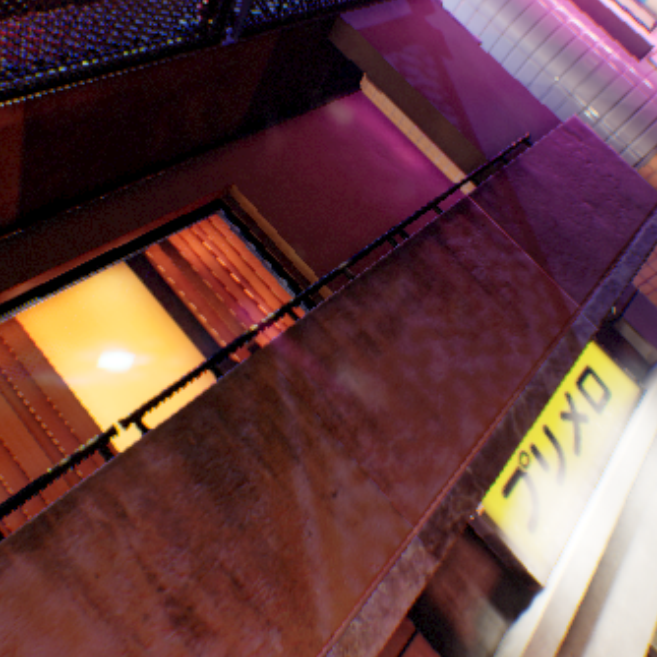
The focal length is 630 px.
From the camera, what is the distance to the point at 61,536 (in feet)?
7.83

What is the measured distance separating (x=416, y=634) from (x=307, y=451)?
4.86 feet

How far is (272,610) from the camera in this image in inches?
101

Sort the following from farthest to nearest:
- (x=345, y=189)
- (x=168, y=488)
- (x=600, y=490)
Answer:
(x=345, y=189)
(x=600, y=490)
(x=168, y=488)

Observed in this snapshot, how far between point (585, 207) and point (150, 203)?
3345mm

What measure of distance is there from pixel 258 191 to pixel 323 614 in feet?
11.5

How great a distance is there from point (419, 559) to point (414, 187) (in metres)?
4.00

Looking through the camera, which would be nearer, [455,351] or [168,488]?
[168,488]

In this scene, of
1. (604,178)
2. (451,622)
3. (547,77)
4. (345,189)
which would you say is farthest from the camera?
(547,77)

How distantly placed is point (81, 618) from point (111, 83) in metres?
2.82

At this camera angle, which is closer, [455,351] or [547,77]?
[455,351]

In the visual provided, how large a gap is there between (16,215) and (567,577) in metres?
4.19

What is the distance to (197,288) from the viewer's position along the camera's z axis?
17.5 ft

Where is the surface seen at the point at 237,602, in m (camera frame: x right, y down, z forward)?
(-0.33, 0.98, 2.52)

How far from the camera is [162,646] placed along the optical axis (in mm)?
2372

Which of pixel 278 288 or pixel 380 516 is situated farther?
pixel 278 288

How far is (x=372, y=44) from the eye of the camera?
15.9 feet

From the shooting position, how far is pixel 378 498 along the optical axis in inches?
116

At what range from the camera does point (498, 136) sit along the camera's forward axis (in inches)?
194

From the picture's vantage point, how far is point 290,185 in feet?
17.8

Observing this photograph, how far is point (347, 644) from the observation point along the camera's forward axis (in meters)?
2.64

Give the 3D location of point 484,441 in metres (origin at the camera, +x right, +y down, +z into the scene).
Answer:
(0.81, 0.55, 3.33)

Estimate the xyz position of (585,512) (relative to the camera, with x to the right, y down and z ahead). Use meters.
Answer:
(1.76, 1.21, 4.51)
